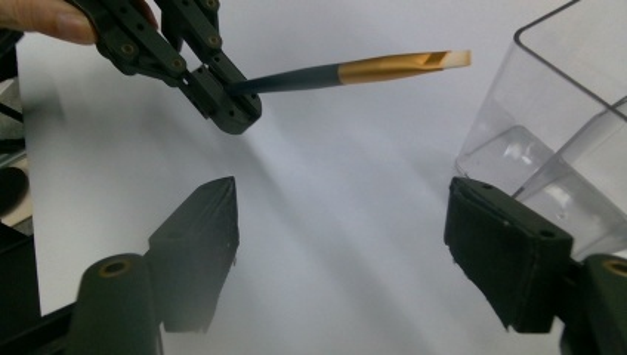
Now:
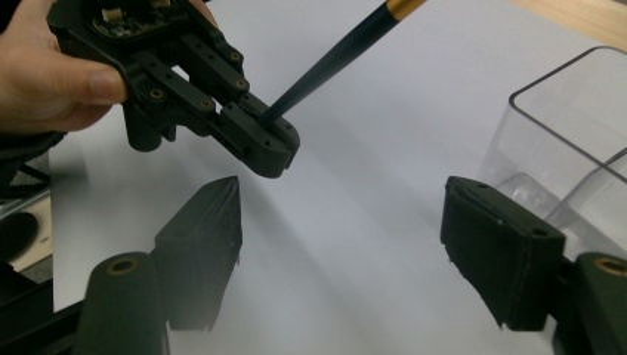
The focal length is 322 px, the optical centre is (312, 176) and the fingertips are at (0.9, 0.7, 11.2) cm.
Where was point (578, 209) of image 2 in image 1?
[573, 162]
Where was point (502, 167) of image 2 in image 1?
[498, 120]
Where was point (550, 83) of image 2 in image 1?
[563, 17]
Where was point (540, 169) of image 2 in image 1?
[539, 120]
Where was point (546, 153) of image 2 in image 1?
[548, 99]
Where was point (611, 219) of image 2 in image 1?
[608, 172]
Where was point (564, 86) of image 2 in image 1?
[578, 21]
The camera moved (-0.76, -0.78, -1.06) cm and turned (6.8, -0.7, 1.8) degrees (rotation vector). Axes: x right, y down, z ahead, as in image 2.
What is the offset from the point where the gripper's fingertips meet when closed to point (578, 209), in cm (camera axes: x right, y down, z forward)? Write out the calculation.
Same point in image 1: (573, 162)
Lens distortion: small
Without the rotation = (573, 162) rotated by (-6.8, 0.7, -1.8) degrees = (580, 192)
Parallax in y = 192 - 209 = -17 px
Pixels from centre = 192 - 176 = 16 px
Depth = (focal length · move down - pixels from centre · move ahead) / parallax = (322 · (-0.78) - 16 · (-1.06)) / (-17) = (-251.16 - (-16.96)) / (-17) = -234.2 / (-17) = 13.8 cm
Right of the camera = (x - centre x) · depth / focal length = (578 - 312) · 13.8 / 322 = 11.4 cm
Down from the camera = (y - centre y) · depth / focal length = (209 - 176) · 13.8 / 322 = 1.4 cm
From the fingertips = (right, down, depth) - fingertips = (11.4, 1.4, 13.8) - (0.9, 0.7, 11.2) = (10.5, 0.7, 2.6) cm
If I closed now, would that point be between the fingertips? no
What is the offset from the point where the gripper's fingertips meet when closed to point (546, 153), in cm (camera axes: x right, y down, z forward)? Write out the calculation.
Same point in image 1: (548, 99)
Lens distortion: small
Without the rotation = (548, 99) rotated by (-6.8, 0.7, -1.8) degrees = (547, 131)
Parallax in y = 131 - 153 = -22 px
Pixels from centre = 131 - 176 = -45 px
Depth = (focal length · move down - pixels from centre · move ahead) / parallax = (322 · (-0.78) - (-45) · (-1.06)) / (-22) = (-251.16 - 47.7) / (-22) = -298.86 / (-22) = 13.6 cm
Right of the camera = (x - centre x) · depth / focal length = (546 - 312) · 13.6 / 322 = 9.9 cm
Down from the camera = (y - centre y) · depth / focal length = (153 - 176) · 13.6 / 322 = -1.0 cm
From the fingertips = (right, down, depth) - fingertips = (9.9, -1.0, 13.6) - (0.9, 0.7, 11.2) = (9.0, -1.7, 2.4) cm
If I closed now, would that point be between the fingertips? no
